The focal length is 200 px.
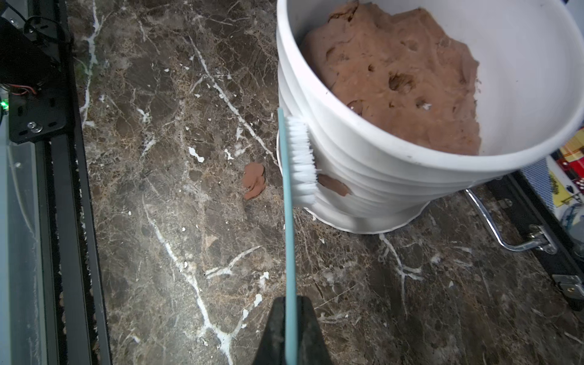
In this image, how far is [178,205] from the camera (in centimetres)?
26.4

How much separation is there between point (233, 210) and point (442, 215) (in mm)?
278

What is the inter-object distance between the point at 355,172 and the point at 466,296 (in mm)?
252

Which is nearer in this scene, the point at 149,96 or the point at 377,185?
the point at 377,185

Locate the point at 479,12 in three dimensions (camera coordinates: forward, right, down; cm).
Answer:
(17.0, 15.9, -13.7)

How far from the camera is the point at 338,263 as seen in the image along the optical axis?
0.251 m

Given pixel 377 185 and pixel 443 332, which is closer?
pixel 377 185

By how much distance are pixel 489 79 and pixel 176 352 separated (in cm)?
38.9

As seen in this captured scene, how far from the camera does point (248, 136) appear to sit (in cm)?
29.6

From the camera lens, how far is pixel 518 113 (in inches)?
6.05

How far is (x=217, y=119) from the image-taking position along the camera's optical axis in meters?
0.302

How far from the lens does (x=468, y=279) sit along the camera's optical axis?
25.2 centimetres

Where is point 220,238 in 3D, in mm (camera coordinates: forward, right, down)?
(254, -86, 59)

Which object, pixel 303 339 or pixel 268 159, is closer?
pixel 303 339

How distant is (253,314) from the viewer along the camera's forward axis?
0.232m

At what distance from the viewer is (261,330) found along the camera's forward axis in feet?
0.748

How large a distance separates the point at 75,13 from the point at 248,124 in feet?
1.197

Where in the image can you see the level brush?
(290, 240)
